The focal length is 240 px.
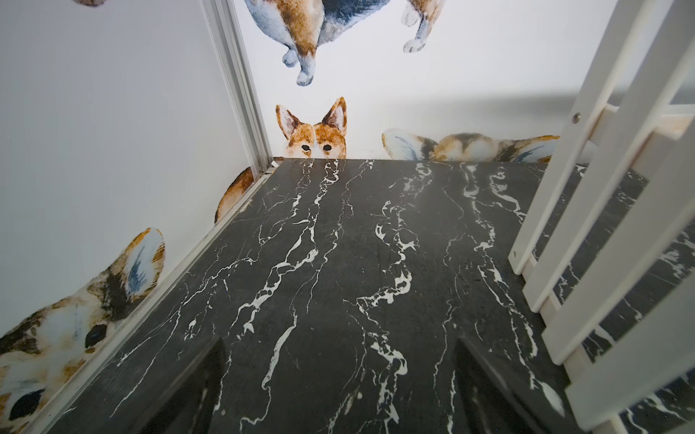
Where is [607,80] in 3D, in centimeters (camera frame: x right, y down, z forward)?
(15.8, -7.3, 14.3)

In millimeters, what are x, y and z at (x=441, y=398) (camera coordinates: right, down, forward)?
(70, 121, 169)

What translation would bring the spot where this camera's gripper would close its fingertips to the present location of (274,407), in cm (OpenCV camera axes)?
(-4.7, 8.1, 7.9)

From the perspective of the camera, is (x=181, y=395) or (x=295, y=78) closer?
(x=181, y=395)

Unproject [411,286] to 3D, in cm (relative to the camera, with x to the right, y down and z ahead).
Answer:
(7.1, 6.9, 24.0)

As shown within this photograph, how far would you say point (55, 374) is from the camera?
0.775 feet

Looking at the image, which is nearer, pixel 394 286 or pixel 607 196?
pixel 607 196

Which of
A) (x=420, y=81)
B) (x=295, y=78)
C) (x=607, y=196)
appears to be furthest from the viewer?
(x=295, y=78)

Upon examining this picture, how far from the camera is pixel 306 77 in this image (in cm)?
43.6

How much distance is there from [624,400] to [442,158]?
0.38 metres

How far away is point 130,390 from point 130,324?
83 mm

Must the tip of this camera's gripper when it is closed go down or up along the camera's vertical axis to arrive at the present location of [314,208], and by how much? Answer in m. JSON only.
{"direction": "up", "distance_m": 0.055}

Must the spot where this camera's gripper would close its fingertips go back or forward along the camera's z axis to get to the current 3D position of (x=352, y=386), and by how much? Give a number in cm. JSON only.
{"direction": "forward", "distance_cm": 8.4}

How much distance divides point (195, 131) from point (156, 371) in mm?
307

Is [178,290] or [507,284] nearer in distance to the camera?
[507,284]

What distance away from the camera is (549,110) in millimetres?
373

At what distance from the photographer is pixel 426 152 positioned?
1.505 feet

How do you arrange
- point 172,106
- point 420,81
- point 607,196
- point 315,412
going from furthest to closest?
1. point 420,81
2. point 172,106
3. point 315,412
4. point 607,196

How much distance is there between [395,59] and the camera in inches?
15.13

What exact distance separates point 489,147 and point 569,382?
13.80 inches

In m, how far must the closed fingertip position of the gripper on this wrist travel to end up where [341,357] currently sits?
0.12

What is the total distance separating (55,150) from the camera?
0.23 meters

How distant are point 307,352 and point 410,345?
0.08 m

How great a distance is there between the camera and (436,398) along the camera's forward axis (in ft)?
0.55

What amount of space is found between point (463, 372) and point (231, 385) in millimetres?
175

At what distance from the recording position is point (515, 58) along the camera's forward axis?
34.9cm

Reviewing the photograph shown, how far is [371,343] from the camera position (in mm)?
201
